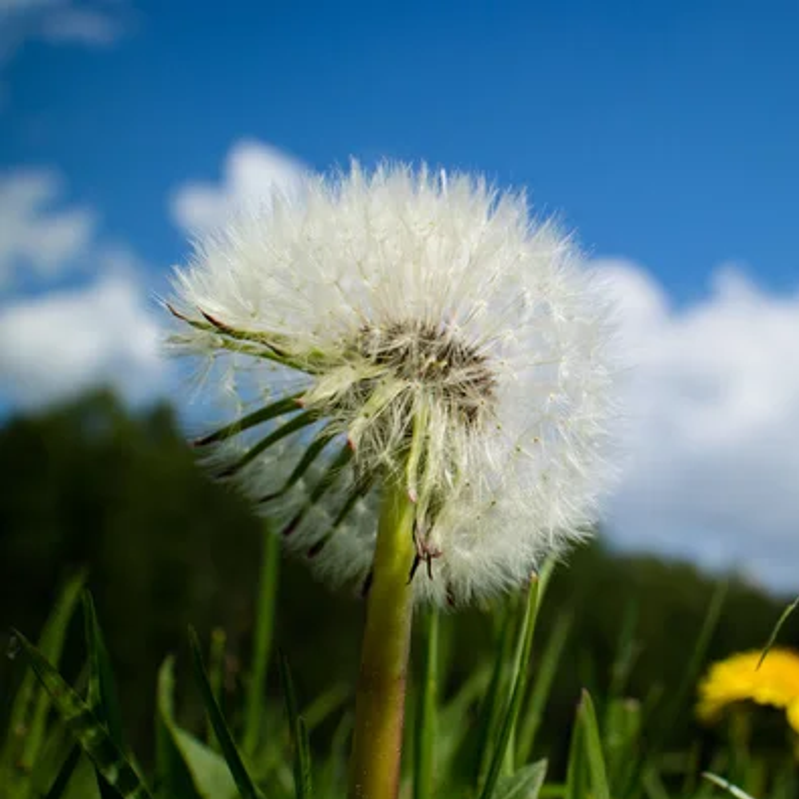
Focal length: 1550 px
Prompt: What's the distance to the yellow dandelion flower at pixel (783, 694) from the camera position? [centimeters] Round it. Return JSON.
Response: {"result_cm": 39}

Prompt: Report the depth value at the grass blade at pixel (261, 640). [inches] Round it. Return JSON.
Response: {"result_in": 11}

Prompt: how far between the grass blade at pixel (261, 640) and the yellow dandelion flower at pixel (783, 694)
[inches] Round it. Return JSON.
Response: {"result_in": 6}

